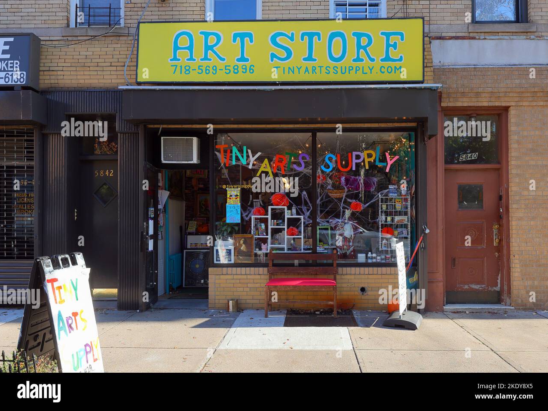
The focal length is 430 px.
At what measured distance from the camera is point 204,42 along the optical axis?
22.5 ft

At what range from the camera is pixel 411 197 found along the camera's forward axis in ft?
24.2

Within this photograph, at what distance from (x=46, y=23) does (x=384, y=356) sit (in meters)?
7.69

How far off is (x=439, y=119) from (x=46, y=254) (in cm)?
714

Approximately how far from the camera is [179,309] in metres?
7.44

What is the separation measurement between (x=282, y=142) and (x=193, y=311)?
3.25 meters

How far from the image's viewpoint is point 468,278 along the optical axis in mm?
7499

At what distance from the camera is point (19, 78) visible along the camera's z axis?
7210mm

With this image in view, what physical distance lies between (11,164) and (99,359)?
17.5 ft

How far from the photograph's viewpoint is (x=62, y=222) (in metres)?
7.39

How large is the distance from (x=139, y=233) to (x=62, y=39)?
3.67 m

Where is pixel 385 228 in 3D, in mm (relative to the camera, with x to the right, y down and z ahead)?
(1920, 404, 7421)

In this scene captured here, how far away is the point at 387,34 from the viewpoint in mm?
6777

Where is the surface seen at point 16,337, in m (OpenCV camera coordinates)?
(-3.50, 1.79, 5.86)

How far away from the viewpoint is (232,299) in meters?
7.25

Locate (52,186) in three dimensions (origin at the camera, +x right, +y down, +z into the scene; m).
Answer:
(-3.81, -0.33, 7.42)

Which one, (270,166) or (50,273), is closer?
(50,273)

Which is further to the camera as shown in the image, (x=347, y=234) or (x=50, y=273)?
(x=347, y=234)

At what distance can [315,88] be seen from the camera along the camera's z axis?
6.62m

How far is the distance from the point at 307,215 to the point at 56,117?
15.2 feet
